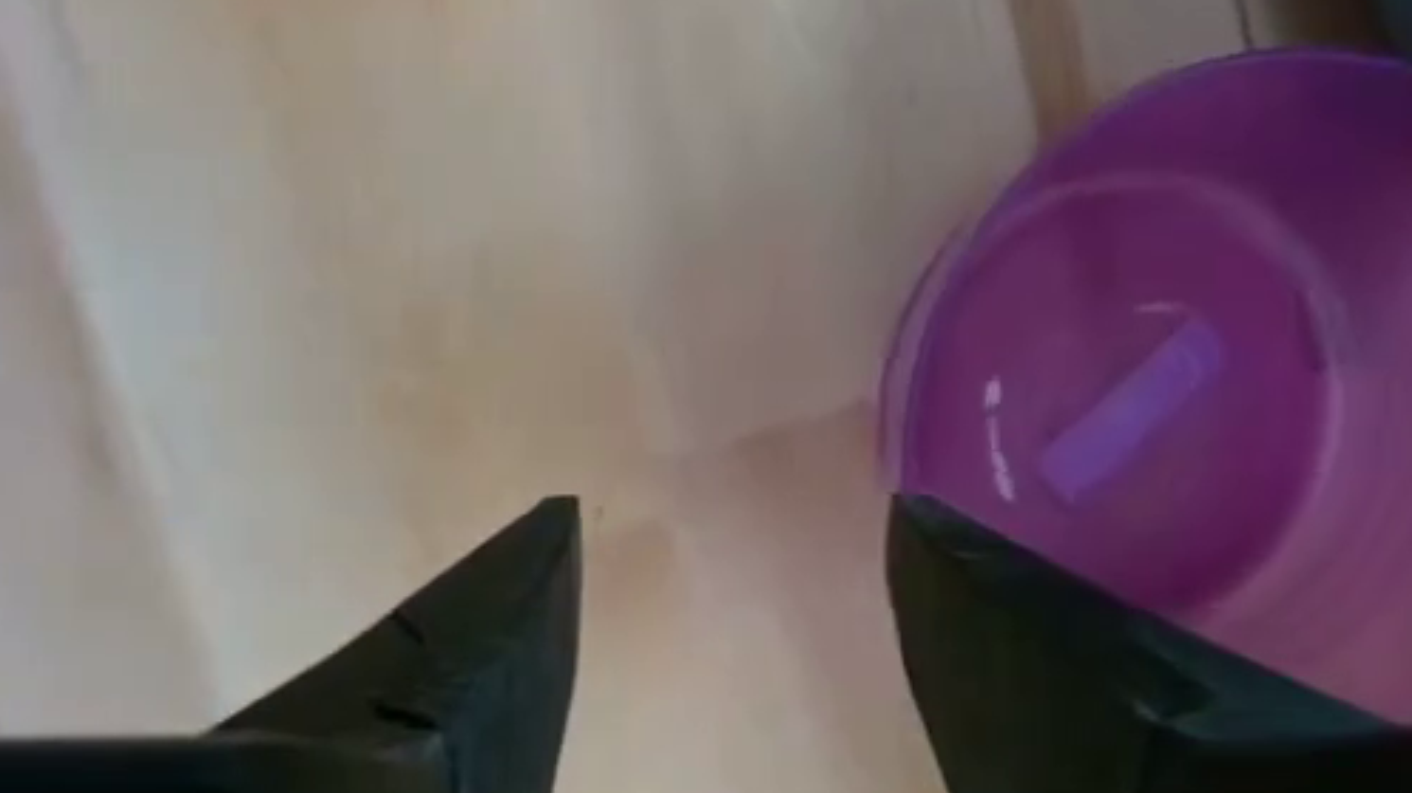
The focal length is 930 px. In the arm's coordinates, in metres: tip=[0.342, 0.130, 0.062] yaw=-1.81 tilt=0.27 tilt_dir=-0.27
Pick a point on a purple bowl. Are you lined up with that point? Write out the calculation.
Purple bowl: at (1231, 382)
Spot straight below the gripper: (718, 456)
Gap right in the image: about 0.100 m
Gap up in the image: about 0.014 m
Image right, in the arm's axes = (cos(yaw), sin(yaw)) = (cos(-1.81), sin(-1.81)) = (-0.237, -0.972)
Image up, in the arm's axes = (-sin(yaw), cos(yaw)) = (0.972, -0.237)
Move = gap right * image right + gap up * image up = 0.100 * (-0.237, -0.972) + 0.014 * (0.972, -0.237) = (-0.010, -0.101) m
Target = tip + move = (0.342, 0.130) + (-0.010, -0.101) = (0.332, 0.029) m
Distance to move = sqrt((-0.010)^2 + (-0.101)^2) = 0.101 m
Lined up (within 0.02 m)? 0.101 >= 0.02, so no
